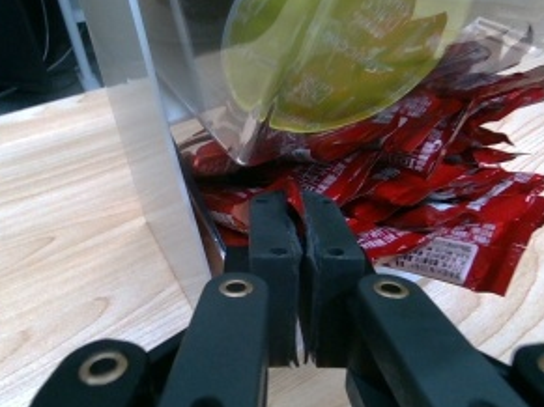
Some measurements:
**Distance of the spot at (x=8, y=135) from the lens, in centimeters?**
approximately 32.9 centimeters

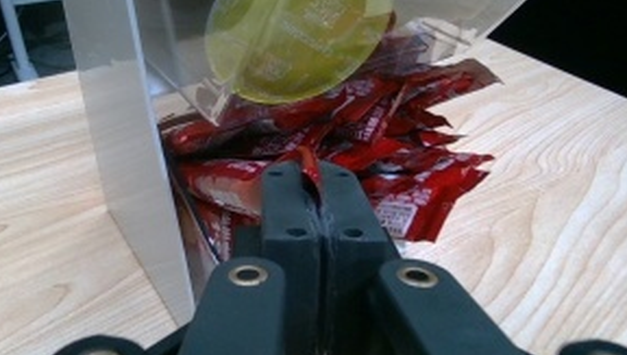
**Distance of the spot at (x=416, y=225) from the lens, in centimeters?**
approximately 16.9 centimeters

